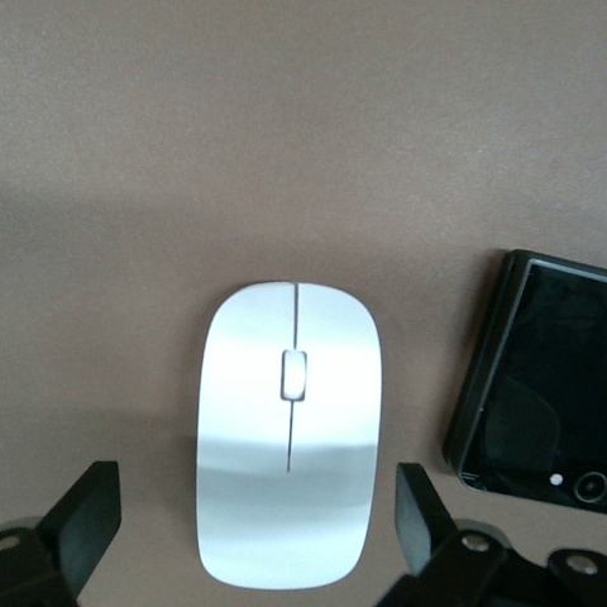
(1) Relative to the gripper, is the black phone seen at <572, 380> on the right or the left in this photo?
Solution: right
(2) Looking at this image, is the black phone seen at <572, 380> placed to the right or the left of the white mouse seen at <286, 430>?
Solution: right
